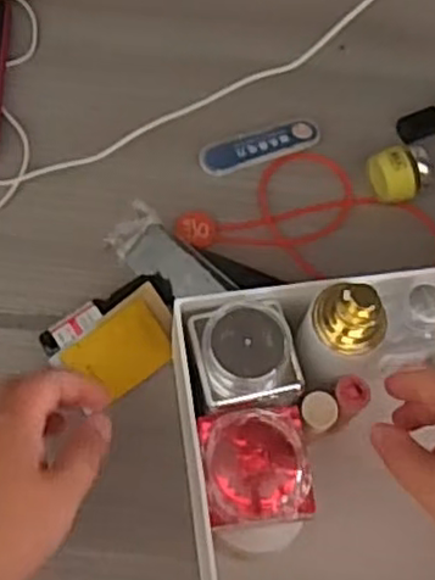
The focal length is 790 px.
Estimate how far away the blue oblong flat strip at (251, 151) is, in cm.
63.4
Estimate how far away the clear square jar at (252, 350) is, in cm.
45.6
